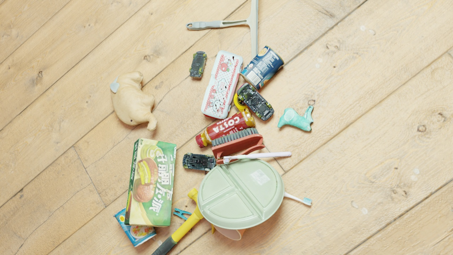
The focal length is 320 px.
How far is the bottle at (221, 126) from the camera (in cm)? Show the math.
Edge pixels: (196, 141), (252, 116)
Physical size parallel to the image plane ≈ 17.8 cm
Size in the image = √((252 − 196)² + (141 − 116)²) = 61 px
Distance = focal length × physical size ÷ size in the image = 320 × 17.8 ÷ 61 = 93.4 cm
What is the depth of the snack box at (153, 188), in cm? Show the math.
Edge pixels: (156, 140), (147, 225)
Physical size parallel to the image plane ≈ 24.3 cm
Size in the image = √((156 − 147)² + (225 − 140)²) = 85 px
Distance = focal length × physical size ÷ size in the image = 320 × 24.3 ÷ 85 = 91.5 cm
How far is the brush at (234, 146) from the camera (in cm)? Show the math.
Edge pixels: (213, 153), (261, 135)
Physical size parallel to the image plane ≈ 14.4 cm
Size in the image = √((261 − 213)² + (153 − 135)²) = 51 px
Distance = focal length × physical size ÷ size in the image = 320 × 14.4 ÷ 51 = 90.4 cm
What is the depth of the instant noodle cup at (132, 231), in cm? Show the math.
Edge pixels: (124, 208), (146, 241)
Physical size parallel to the image plane ≈ 11.5 cm
Size in the image = √((146 − 124)² + (241 − 208)²) = 40 px
Distance = focal length × physical size ÷ size in the image = 320 × 11.5 ÷ 40 = 92.0 cm
